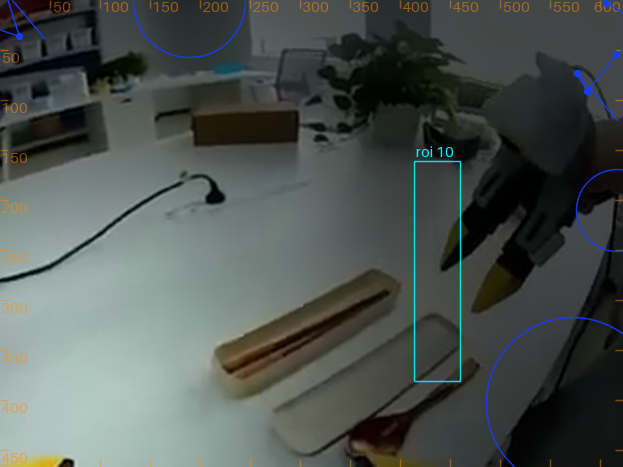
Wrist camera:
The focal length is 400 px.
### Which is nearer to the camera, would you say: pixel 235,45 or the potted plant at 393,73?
the potted plant at 393,73

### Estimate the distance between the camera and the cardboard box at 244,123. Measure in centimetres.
102.4 centimeters

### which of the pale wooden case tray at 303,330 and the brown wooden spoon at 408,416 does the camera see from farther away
the pale wooden case tray

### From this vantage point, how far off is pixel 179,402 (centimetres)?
31.2 centimeters

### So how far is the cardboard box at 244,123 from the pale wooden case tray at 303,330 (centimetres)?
76.5 centimeters

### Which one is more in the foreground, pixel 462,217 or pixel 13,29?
pixel 462,217

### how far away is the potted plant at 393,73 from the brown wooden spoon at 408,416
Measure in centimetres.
90.8 centimeters

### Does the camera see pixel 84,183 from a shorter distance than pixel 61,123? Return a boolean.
true

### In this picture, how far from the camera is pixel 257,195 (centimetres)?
71.2 centimeters

